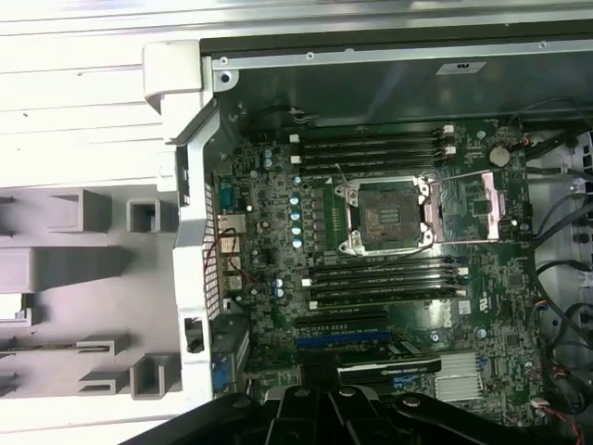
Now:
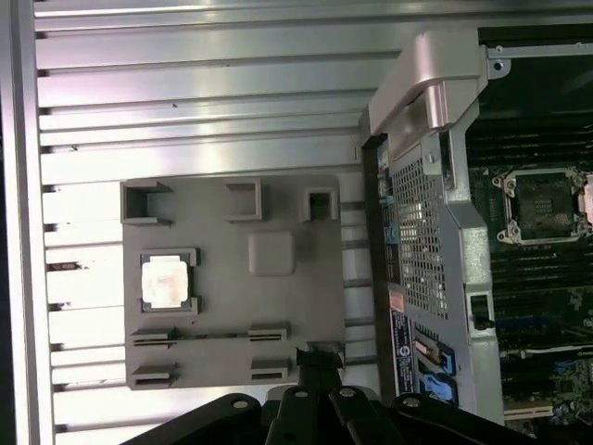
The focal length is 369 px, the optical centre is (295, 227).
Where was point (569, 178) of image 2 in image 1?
[416, 186]
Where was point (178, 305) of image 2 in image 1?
[12, 316]
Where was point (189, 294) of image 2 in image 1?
[24, 305]
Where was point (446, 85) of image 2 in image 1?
[167, 99]
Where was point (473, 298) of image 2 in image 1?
[187, 320]
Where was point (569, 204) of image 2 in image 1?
[416, 213]
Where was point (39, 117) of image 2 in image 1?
out of view
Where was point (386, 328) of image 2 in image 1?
hidden
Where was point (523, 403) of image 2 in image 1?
hidden
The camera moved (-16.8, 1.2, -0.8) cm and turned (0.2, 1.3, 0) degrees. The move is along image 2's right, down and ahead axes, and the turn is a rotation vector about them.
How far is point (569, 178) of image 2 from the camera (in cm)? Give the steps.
Same point in image 1: (416, 186)
Lens distortion: small
Without the rotation = (416, 186) rotated by (-0.2, -1.3, 0) degrees = (407, 188)
Shift in x = 407 - 569 = -162 px
Pixels from centre = 407 - 295 = 112 px
Depth = (focal length * move right - pixels from centre * move ahead) / shift = (369 * (-16.8) - 112 * (-0.8)) / (-162) = (-6199.2 - (-89.6)) / (-162) = -6109.6 / (-162) = 37.7 cm
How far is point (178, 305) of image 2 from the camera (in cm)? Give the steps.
Same point in image 1: (12, 316)
Lens distortion: small
Without the rotation = (12, 316) rotated by (-0.2, -1.3, 0) degrees = (-2, 319)
Shift in x = -2 - 178 = -180 px
Pixels from centre = -2 - 295 = -297 px
Depth = (focal length * move right - pixels from centre * move ahead) / shift = (369 * (-16.8) - (-297) * (-0.8)) / (-180) = (-6199.2 - 237.6) / (-180) = -6436.8 / (-180) = 35.8 cm
